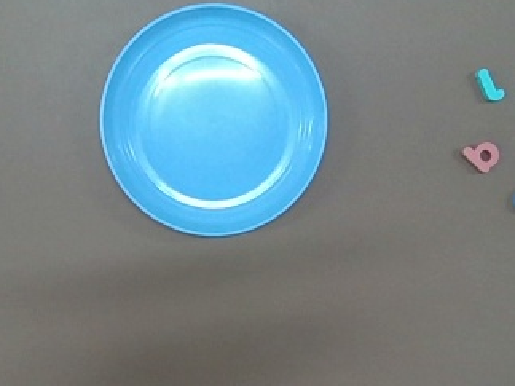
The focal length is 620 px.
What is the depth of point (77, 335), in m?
0.60
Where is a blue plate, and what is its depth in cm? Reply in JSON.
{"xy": [216, 102], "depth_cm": 55.2}
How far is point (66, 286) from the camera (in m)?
0.59
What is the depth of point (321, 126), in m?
0.55
